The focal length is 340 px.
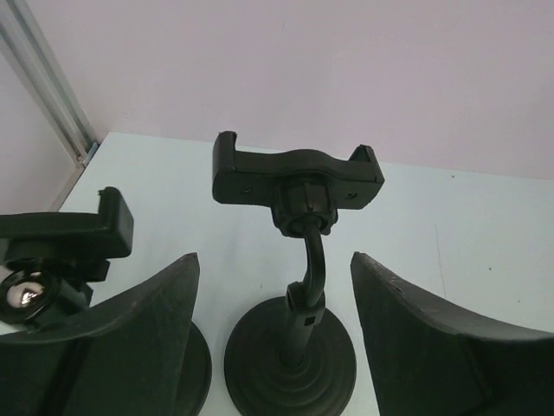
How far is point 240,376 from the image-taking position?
0.27 metres

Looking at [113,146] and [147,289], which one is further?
[113,146]

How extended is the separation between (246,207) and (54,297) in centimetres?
25.3

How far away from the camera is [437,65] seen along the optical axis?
33.1 cm

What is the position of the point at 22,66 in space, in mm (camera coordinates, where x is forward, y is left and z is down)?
(358, 275, -154)

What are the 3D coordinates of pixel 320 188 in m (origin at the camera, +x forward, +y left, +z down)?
(0.143, -0.017, -0.009)

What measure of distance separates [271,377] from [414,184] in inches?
11.02

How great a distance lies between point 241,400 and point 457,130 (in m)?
0.36

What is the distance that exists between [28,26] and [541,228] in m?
0.59

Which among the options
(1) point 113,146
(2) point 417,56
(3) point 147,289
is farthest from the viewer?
(1) point 113,146

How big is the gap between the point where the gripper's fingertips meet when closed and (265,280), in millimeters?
192

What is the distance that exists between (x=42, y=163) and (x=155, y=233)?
17.5 centimetres

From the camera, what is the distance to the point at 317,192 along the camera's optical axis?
0.466ft

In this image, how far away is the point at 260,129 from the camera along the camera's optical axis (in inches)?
16.63

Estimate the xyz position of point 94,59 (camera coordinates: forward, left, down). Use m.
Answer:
(0.374, 0.207, -0.169)

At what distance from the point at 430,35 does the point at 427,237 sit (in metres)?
0.20

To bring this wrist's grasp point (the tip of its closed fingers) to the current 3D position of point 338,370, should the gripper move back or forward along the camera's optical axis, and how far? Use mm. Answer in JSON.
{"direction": "forward", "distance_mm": 127}

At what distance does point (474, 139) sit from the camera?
0.39m

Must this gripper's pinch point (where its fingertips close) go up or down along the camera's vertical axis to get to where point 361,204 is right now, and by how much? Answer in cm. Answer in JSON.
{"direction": "up", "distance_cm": 2.1}

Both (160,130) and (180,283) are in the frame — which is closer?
(180,283)

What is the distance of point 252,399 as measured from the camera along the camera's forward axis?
0.26 metres

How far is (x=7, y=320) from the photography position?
0.14m

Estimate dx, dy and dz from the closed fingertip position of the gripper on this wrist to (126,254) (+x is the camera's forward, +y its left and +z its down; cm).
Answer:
(1.8, 7.4, 0.4)

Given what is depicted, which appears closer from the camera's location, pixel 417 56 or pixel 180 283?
pixel 180 283

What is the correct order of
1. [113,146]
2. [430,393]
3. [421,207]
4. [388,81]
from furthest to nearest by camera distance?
[113,146] → [421,207] → [388,81] → [430,393]

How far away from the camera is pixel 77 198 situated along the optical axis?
38.4cm

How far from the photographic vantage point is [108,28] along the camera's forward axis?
1.128 feet
